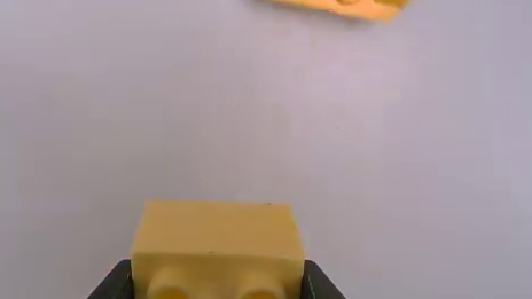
is it lined up with the pale-yellow block @ <218, 230> within 1 inch or not Yes
Can you tell how far the pale-yellow block @ <218, 230> is from the camera? A rough figure will do. 4 inches
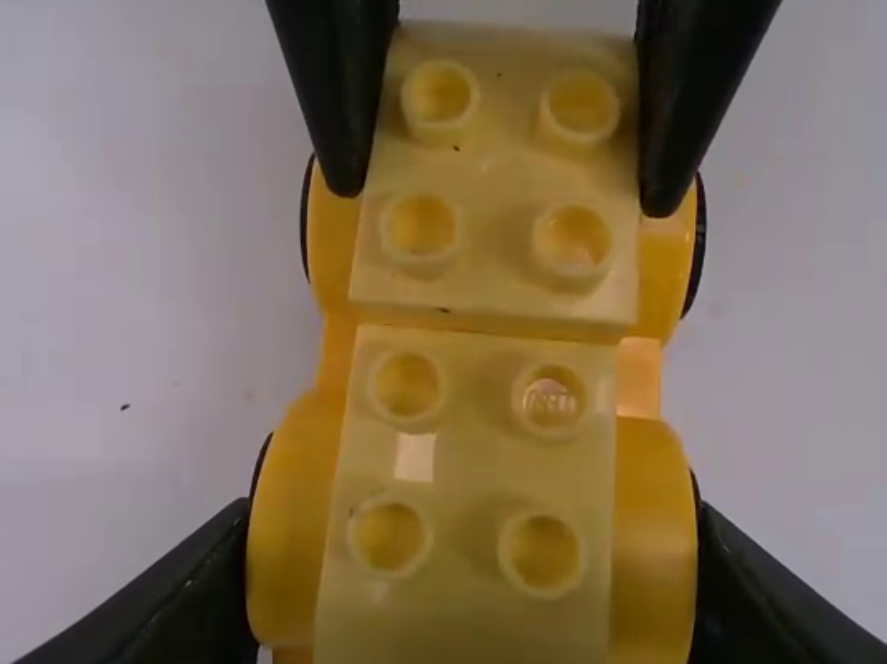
Can you tell how far the wheel arches @ <299, 529> is from the camera? A rough figure will do. 3 inches
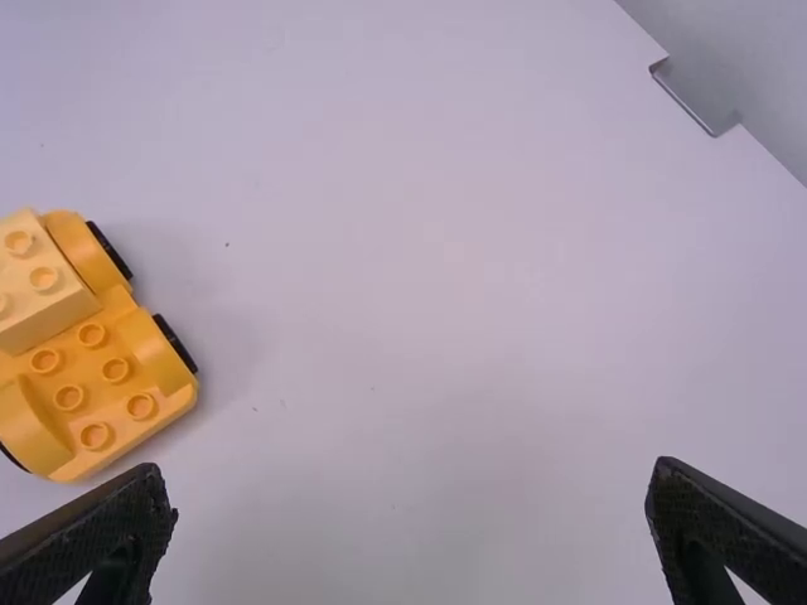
Can you tell how far the lighter yellow block @ <37, 288> is from the camera? A rough figure will do. 6 inches
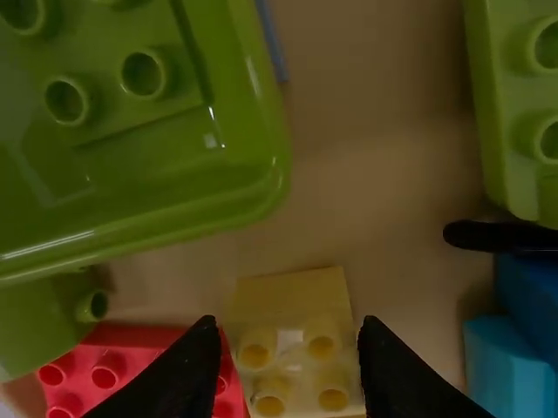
Can you tell how far the red studded plastic brick is from the camera? A rough figure will do. 4 inches
